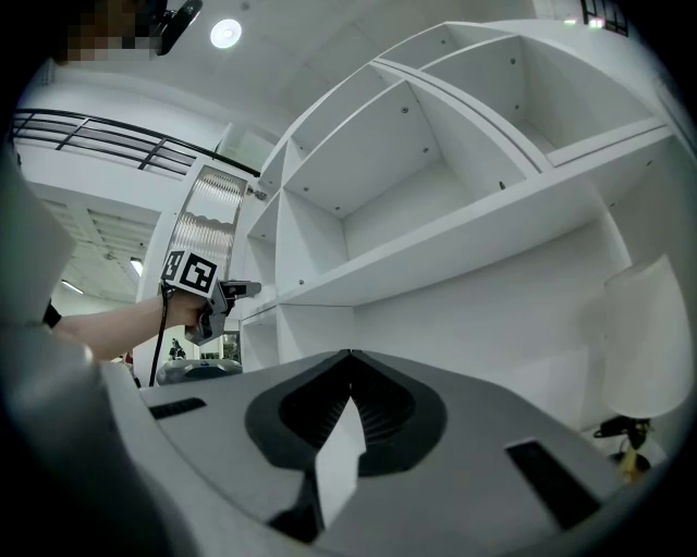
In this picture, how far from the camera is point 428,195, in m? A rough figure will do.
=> 0.39 meters
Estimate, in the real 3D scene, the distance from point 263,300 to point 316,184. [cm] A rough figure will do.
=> 43 centimeters
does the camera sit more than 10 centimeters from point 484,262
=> yes
